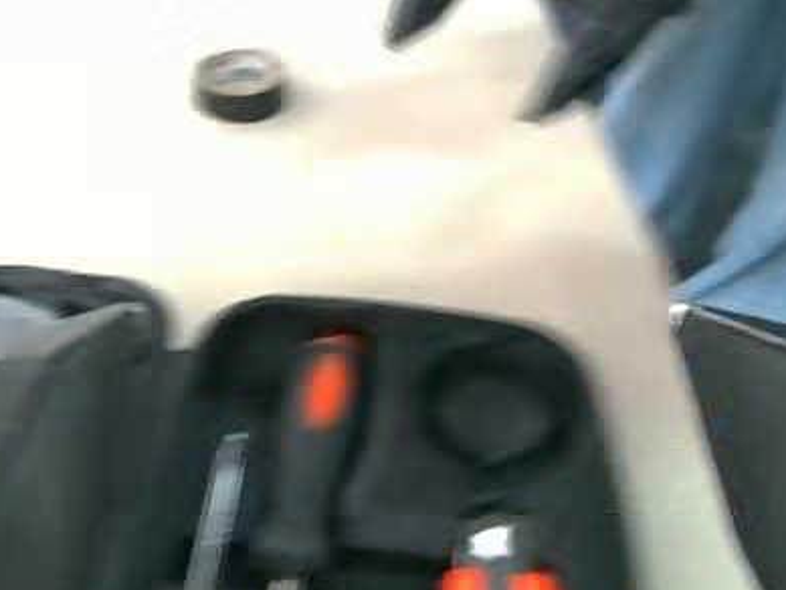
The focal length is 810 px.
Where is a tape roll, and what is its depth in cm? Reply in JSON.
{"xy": [235, 83], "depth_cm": 44.2}
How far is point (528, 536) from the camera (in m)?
0.239
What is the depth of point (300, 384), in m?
0.274
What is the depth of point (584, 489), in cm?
24.8
